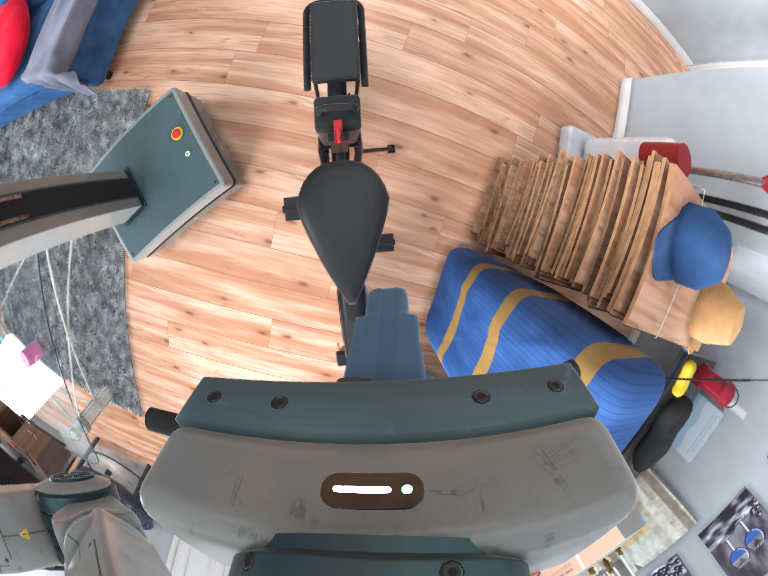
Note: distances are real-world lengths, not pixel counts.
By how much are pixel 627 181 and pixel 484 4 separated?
1142 millimetres

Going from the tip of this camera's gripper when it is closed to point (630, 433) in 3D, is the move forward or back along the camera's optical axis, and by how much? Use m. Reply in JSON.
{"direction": "forward", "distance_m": 0.265}

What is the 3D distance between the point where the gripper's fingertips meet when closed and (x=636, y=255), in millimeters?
605

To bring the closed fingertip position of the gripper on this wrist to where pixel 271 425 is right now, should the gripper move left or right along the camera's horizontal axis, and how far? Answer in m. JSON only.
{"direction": "left", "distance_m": 0.029}

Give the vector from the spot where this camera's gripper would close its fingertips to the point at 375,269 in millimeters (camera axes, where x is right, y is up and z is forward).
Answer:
(-39, 88, 1112)

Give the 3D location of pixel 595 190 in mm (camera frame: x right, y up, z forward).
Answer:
(545, 251, 610)

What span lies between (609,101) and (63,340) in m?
3.63

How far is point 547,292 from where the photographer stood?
783mm

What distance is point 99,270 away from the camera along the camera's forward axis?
1.04 metres

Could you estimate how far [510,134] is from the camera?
1.14 meters

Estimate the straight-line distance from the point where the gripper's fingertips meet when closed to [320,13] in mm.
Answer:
654

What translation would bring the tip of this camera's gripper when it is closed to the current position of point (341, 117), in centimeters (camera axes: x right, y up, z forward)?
(-8.2, 33.0, 33.5)

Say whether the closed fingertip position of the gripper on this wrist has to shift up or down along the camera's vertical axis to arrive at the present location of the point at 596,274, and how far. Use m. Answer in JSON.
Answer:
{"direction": "up", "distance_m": 0.042}

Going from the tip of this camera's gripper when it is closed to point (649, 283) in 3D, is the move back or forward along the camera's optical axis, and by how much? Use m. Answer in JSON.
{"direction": "forward", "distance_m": 0.282}

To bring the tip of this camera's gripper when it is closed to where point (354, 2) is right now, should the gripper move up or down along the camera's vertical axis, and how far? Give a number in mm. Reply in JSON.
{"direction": "up", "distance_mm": 614}

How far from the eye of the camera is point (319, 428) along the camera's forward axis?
0.06m

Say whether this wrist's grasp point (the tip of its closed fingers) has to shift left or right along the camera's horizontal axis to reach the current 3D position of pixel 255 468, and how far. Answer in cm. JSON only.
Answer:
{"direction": "left", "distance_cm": 2.9}

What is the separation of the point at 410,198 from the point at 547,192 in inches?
22.08

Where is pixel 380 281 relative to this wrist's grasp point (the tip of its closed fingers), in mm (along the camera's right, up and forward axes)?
(-18, 37, 1133)

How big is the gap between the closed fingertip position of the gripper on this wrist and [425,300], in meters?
1.21
